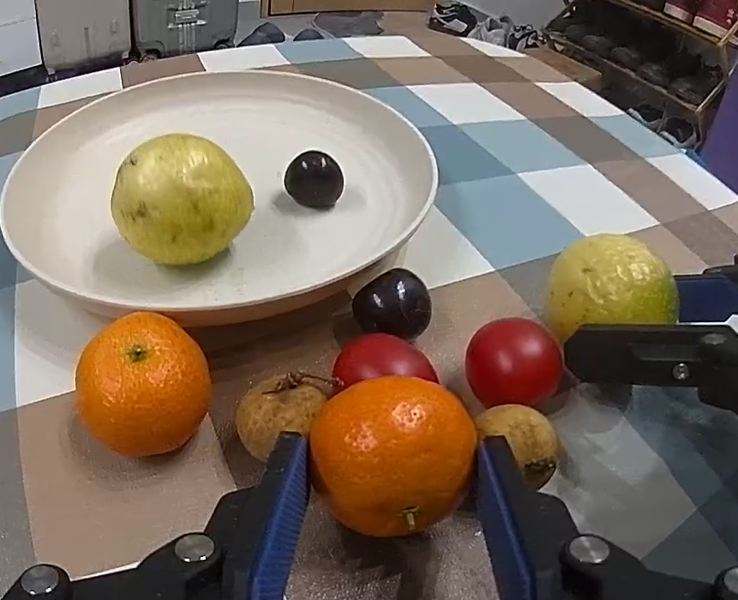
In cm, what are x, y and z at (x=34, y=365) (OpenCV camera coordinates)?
(-12.0, 2.3, 16.1)

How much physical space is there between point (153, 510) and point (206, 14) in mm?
1665

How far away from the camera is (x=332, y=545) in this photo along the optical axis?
13.3cm

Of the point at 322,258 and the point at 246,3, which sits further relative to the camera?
the point at 246,3

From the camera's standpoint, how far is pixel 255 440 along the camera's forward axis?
5.32 inches

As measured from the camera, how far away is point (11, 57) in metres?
1.212

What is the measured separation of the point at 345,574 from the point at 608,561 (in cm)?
7.9

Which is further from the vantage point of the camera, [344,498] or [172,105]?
[172,105]

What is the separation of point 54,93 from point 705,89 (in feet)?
5.049

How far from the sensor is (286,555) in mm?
92

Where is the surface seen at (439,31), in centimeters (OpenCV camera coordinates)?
(29.0, -115.1, 203.7)

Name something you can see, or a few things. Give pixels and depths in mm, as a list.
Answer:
- longan (283,415): 136 mm
- cream plate (381,141): 267 mm

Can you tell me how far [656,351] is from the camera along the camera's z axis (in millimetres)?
138

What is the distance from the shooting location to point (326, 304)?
19.9cm

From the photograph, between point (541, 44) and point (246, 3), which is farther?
point (246, 3)

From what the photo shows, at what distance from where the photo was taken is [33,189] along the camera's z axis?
205 millimetres

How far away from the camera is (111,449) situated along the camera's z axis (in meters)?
0.131

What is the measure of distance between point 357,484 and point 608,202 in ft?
0.801
